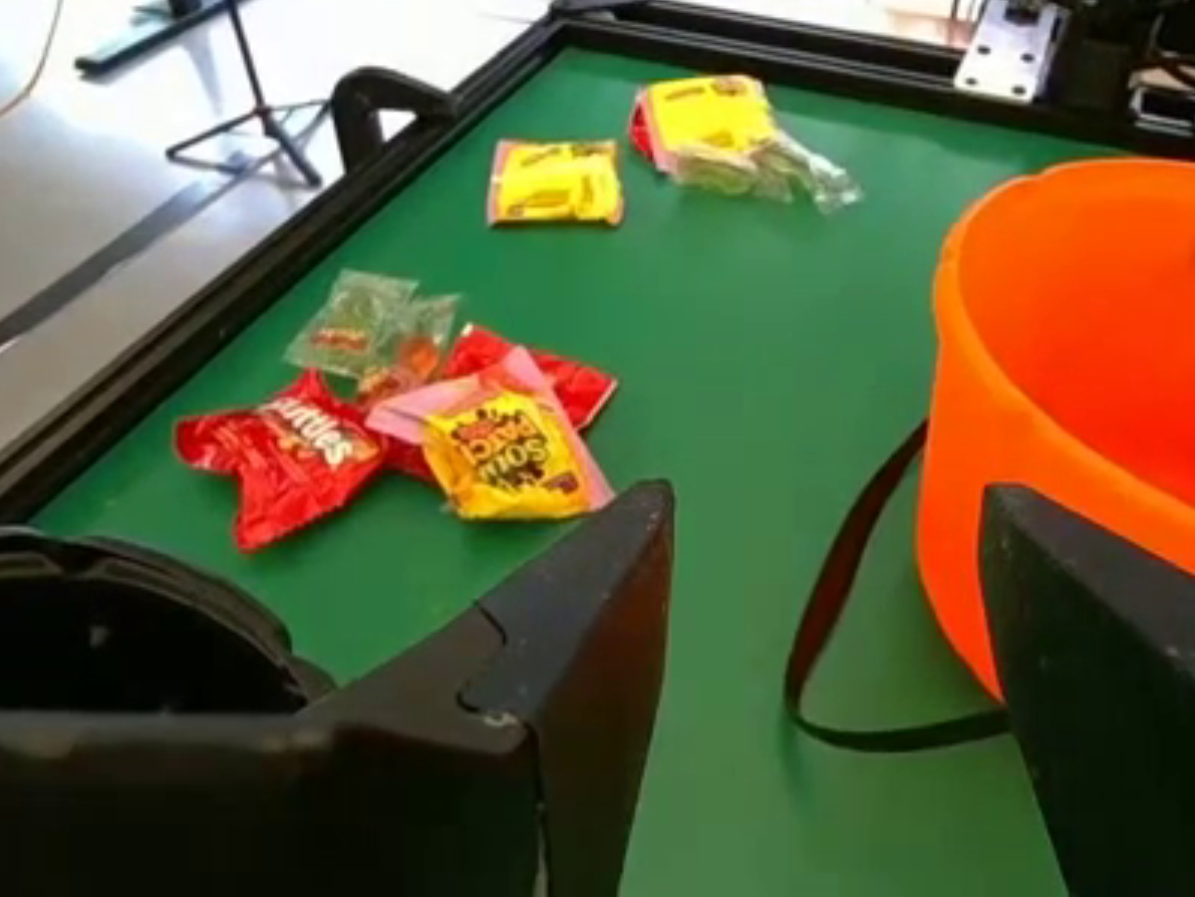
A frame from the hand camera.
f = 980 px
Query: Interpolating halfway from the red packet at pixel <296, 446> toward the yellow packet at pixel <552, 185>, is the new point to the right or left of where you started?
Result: right
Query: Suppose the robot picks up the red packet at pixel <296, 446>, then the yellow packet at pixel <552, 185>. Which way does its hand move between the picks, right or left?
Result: right
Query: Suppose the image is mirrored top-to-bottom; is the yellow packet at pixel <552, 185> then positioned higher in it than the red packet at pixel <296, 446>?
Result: no
